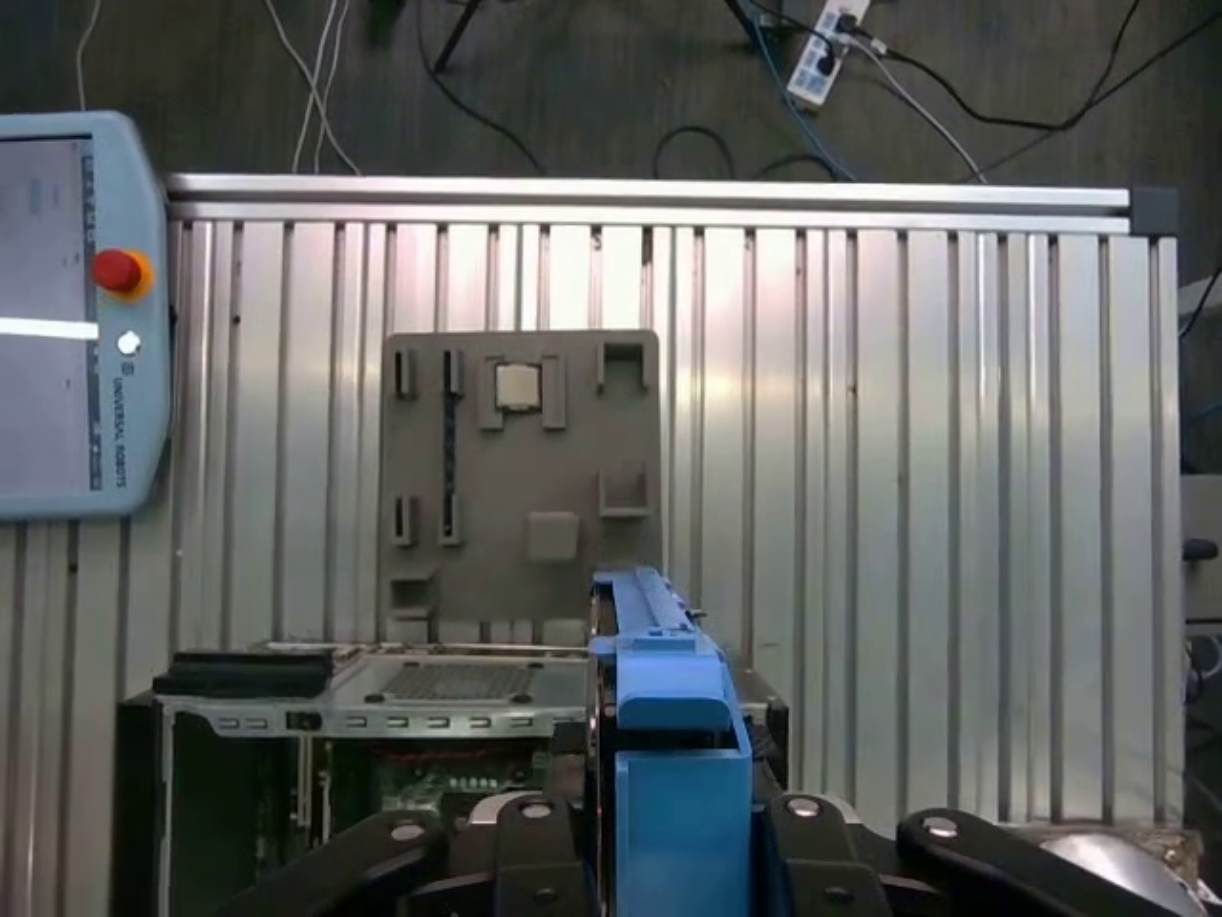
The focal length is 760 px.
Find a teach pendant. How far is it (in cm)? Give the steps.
Location: (58, 316)
Endpoints: (85, 113), (85, 516)
Span in the image = 516 − 113 = 403 px
Actual span ≈ 29.5 cm
Depth = focal length × actual span / span in the image = 760 × 29.5 / 403 = 55.6 cm
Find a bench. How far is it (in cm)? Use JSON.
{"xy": [917, 480], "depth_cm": 58.4}
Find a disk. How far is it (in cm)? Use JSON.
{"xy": [659, 660], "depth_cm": 13.1}
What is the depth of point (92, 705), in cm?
57.3
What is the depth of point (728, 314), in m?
0.589
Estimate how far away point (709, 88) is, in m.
1.450
